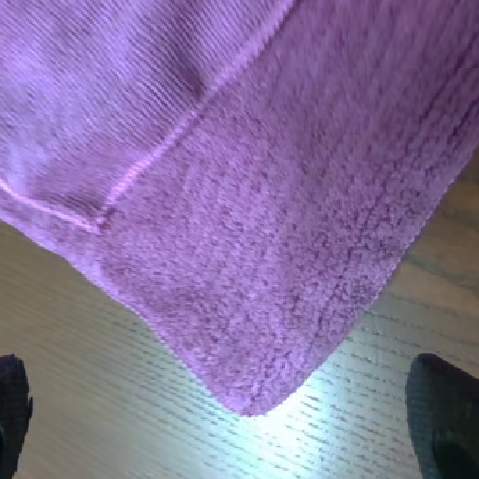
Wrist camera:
[request] How much space is there between your fingertips and the purple cloth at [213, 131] in m? Roughly is fine.
[reply] Measured from the fingertips, the purple cloth is 0.10 m away.
